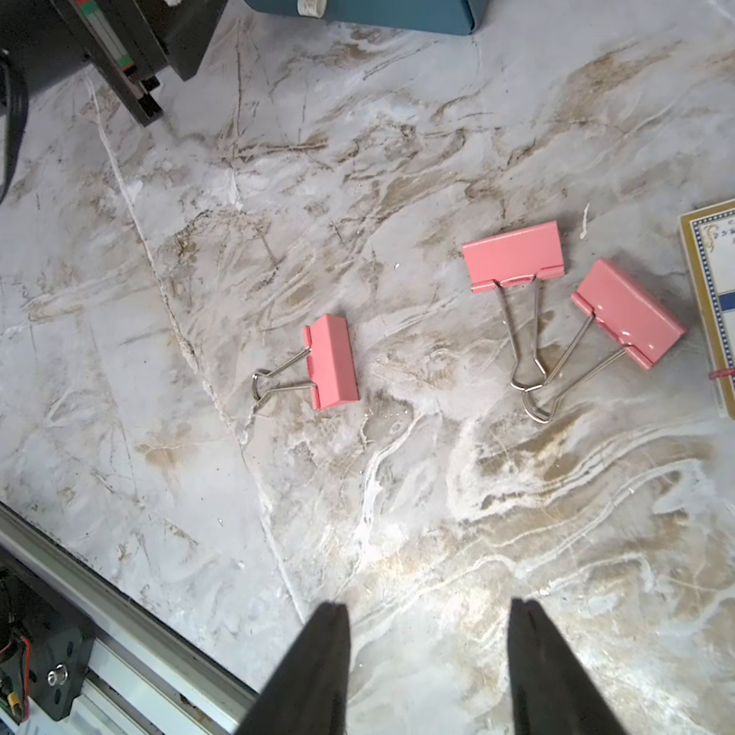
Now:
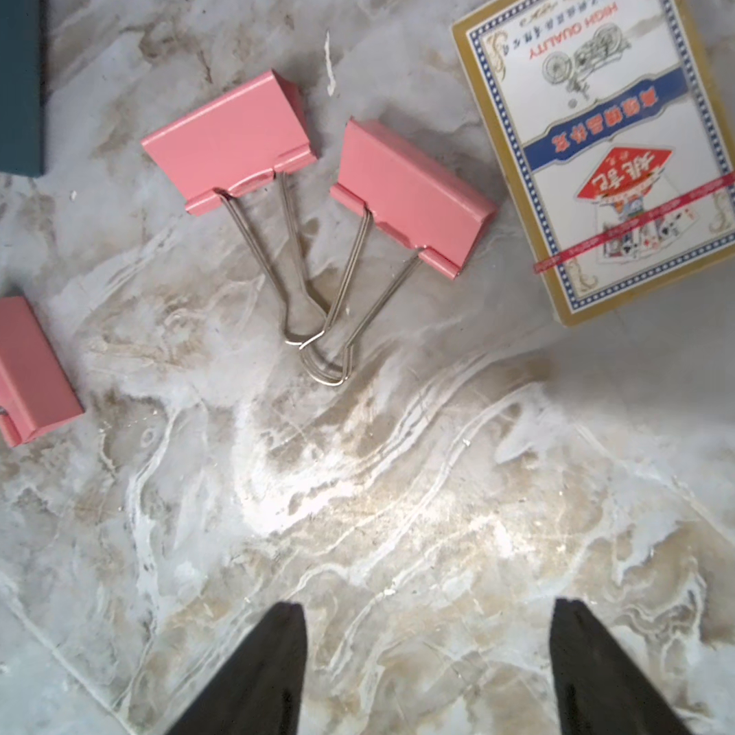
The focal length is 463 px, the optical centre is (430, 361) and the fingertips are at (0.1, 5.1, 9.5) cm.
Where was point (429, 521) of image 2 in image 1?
[588, 544]
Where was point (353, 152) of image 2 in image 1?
[593, 275]
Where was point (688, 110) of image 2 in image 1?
out of view
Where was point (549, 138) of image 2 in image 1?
out of view
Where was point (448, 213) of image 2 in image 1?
[654, 326]
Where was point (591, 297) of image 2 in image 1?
out of view
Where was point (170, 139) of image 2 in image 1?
[479, 247]
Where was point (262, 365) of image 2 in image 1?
[489, 398]
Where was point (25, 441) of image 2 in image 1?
[319, 409]
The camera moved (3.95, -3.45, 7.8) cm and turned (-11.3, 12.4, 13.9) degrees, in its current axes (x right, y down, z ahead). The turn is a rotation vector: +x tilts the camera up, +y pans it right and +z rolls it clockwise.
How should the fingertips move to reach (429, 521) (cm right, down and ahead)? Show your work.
In image 1: (588, 544)
Lens distortion: small
Corrected for the turn = (588, 544) rotated by (11.3, -12.4, -13.9) degrees = (503, 412)
Shift in y = 412 - 521 = -109 px
Pixels from centre = 412 - 361 = 51 px
Depth = (focal length · move down - pixels from centre · move ahead) / shift = (463 · (-3.45) - 51 · 7.8) / (-109) = (-1597.35 - 397.8) / (-109) = -1995.15 / (-109) = 18.3 cm
Right of the camera ≈ 0.0 cm
Down from the camera ≈ 5.9 cm
From the fingertips = (right, down, depth) - fingertips = (0.0, 5.9, 18.3) - (0.1, 5.1, 9.5) = (-0.1, 0.8, 8.8) cm
Would the fingertips close on that exact spot? no
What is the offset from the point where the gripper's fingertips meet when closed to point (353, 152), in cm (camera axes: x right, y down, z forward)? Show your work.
In image 1: (593, 275)
Lens distortion: small
Corrected for the turn = (593, 275) rotated by (11.3, -12.4, -13.9) degrees = (458, 157)
Shift in x = 458 - 353 = 105 px
Pixels from centre = 458 - 430 = 28 px
Depth = (focal length · move right - pixels from centre · move ahead) / shift = (463 · 3.95 - 28 · 7.8) / 105 = (1828.85 - 218.4) / 105 = 1610.45 / 105 = 15.3 cm
Right of the camera ≈ -2.5 cm
Down from the camera ≈ -6.5 cm
From the fingertips = (right, down, depth) - fingertips = (-2.5, -6.5, 15.3) - (0.1, 5.1, 9.5) = (-2.6, -11.6, 5.8) cm
Would the fingertips close on that exact spot? no
